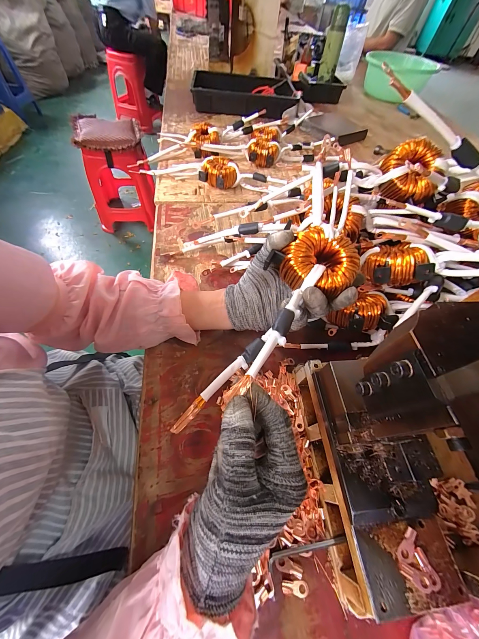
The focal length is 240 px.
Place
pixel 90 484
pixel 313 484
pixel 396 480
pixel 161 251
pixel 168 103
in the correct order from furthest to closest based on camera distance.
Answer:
pixel 168 103 → pixel 161 251 → pixel 90 484 → pixel 313 484 → pixel 396 480

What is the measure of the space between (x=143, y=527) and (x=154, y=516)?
12 millimetres

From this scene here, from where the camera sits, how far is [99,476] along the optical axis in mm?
311

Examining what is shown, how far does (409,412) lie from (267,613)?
232 mm

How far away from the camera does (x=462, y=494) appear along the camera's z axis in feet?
0.871

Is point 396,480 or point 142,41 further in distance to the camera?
point 142,41

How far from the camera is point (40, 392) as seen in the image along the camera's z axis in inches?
8.65

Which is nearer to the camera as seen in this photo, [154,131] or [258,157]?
[258,157]

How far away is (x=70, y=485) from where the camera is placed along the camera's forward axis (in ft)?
0.928

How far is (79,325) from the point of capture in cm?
28.6

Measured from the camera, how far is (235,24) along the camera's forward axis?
0.874m

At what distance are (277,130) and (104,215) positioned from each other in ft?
3.674

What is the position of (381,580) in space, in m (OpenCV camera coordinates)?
(0.113, 0.208, 0.187)

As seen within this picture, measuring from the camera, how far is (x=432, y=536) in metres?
0.206

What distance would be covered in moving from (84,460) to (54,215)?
1.709 metres

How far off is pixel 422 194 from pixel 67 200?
1925 millimetres

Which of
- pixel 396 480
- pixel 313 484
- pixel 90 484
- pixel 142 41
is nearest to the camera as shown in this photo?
pixel 396 480

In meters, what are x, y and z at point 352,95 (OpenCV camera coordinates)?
(0.495, -0.982, 1.032)

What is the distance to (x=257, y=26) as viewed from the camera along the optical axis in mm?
770

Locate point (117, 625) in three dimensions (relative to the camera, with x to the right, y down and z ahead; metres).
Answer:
(-0.079, 0.200, 0.153)

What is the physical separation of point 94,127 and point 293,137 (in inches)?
43.56

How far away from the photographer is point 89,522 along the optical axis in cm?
28.4
